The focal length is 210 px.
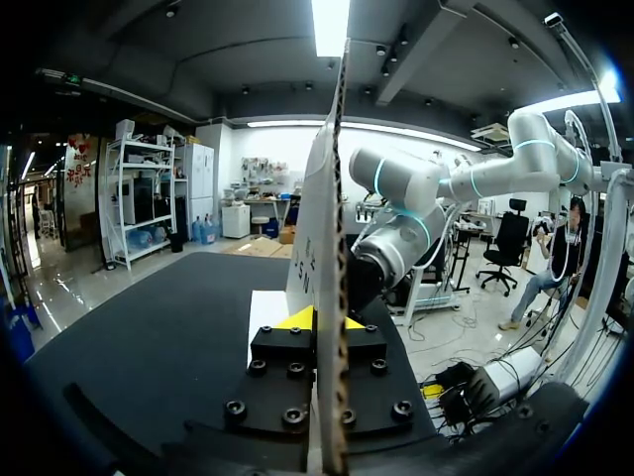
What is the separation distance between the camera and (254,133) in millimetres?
4737

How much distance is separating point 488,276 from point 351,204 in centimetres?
333.2

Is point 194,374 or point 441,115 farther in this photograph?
point 441,115

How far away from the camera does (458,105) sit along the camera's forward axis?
354.2 cm

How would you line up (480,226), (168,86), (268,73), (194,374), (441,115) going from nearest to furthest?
(194,374) < (480,226) < (168,86) < (268,73) < (441,115)

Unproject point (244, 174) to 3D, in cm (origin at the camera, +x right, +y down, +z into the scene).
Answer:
(-187.4, -147.0, 488.1)

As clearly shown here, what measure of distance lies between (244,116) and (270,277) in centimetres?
487.0

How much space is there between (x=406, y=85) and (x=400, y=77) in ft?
3.807

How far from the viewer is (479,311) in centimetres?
150.3

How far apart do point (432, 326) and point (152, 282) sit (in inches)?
72.02

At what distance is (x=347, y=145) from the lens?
187.59 inches

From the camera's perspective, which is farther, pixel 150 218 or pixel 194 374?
pixel 150 218

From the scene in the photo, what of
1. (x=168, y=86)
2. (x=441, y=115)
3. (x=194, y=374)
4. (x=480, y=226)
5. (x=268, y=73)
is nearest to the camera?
(x=194, y=374)

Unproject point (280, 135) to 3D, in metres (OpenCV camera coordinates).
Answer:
(-0.945, -2.413, 4.749)

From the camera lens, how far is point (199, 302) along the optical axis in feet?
1.332

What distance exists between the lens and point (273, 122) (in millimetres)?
4504

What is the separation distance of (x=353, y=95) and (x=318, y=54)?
2812 mm

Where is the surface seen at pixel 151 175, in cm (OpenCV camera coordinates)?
(-285.1, -97.8, 261.2)

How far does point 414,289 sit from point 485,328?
877mm

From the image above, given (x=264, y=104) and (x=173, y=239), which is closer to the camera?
(x=173, y=239)

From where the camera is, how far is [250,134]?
4.740m

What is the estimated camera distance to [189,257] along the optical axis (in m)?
0.680

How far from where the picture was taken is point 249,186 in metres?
4.767
